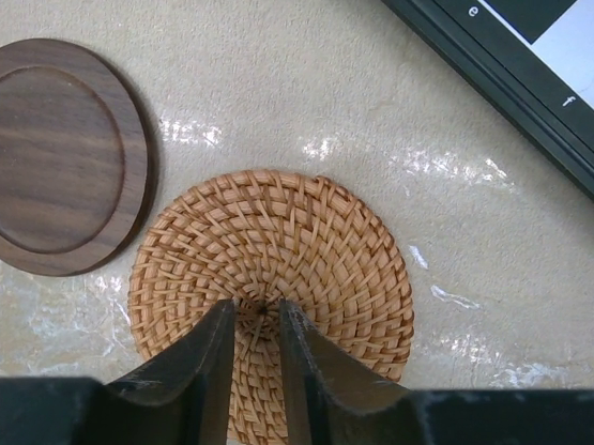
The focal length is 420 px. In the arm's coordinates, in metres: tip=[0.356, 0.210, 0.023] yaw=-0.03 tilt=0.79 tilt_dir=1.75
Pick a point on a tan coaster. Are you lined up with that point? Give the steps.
Tan coaster: at (253, 236)
Going straight down, the gripper lands at: (257, 308)
Gap right in the picture ≈ -0.001 m
Gap up in the picture ≈ 0.026 m
Picture right, in the arm's axes = (cos(yaw), sin(yaw)) = (cos(-0.03), sin(-0.03)) = (1.000, -0.030)
Picture up, in the arm's axes = (-sin(yaw), cos(yaw)) = (0.030, 1.000)
Move = gap right · picture right + gap up · picture up = -0.001 · (1.000, -0.030) + 0.026 · (0.030, 1.000) = (0.000, 0.026) m
Target = tip + move = (0.356, 0.210) + (0.000, 0.026) = (0.356, 0.236) m
Distance to move = √(0.000² + 0.026²) = 0.026 m
Lined up (within 0.02 m)? 0.026 ≥ 0.02, so no
